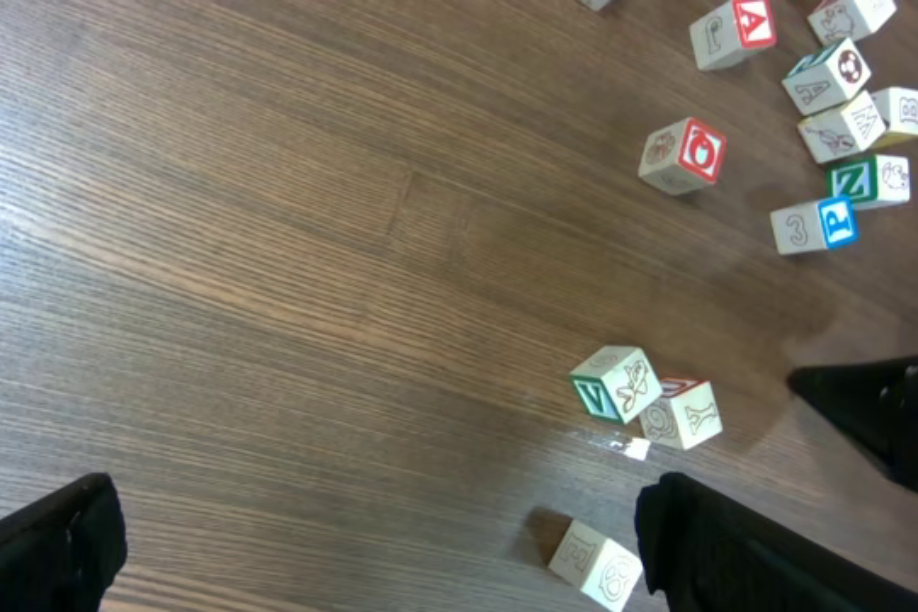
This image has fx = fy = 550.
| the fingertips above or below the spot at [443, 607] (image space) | above |
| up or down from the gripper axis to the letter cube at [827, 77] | up |
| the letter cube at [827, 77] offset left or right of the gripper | right 28.0 centimeters |
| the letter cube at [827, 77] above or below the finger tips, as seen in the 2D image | above |
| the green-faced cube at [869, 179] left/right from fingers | right 31.3 centimeters |
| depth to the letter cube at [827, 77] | 34.8 centimeters |
